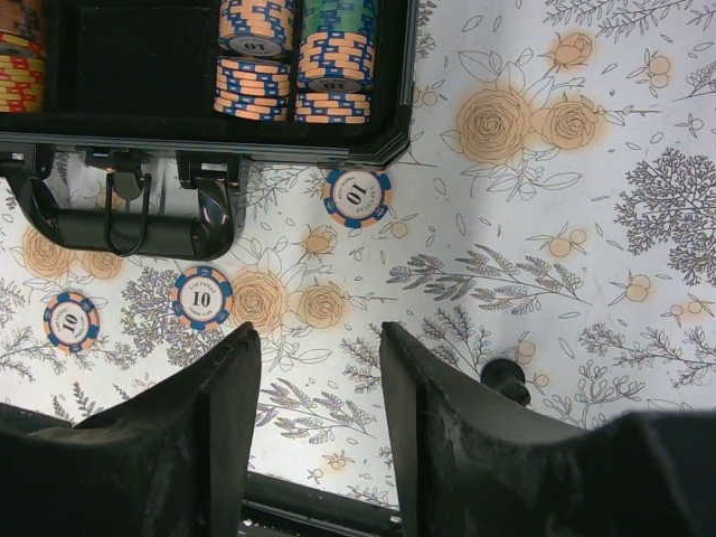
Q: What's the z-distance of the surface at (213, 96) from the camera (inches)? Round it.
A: 10 in or so.
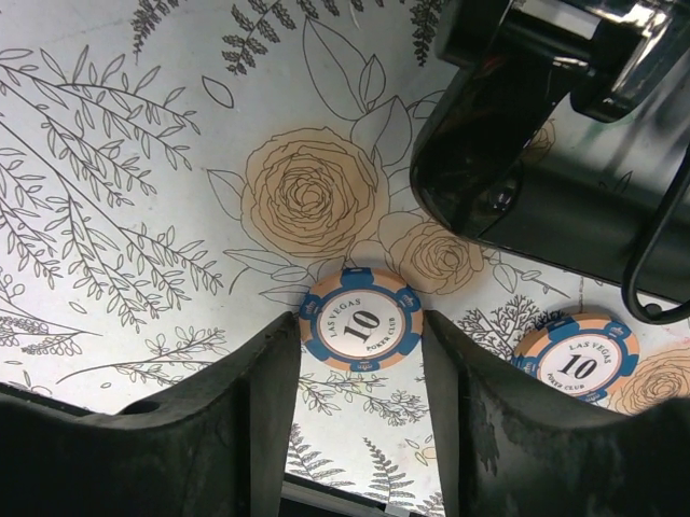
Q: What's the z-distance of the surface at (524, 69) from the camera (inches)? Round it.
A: 3 in or so.
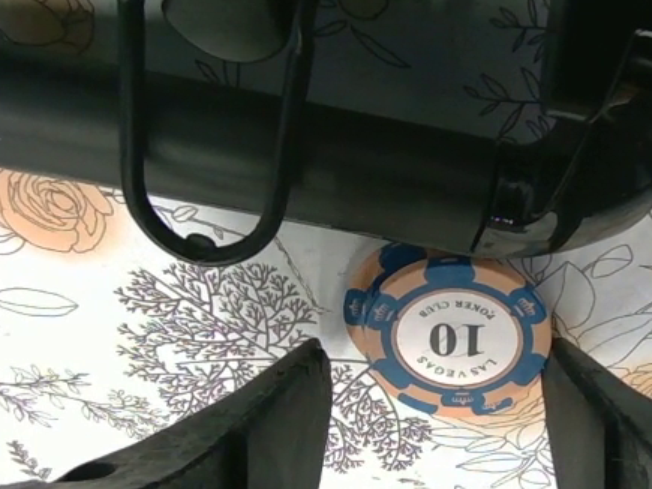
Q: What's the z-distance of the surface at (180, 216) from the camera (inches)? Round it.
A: 6 in or so.
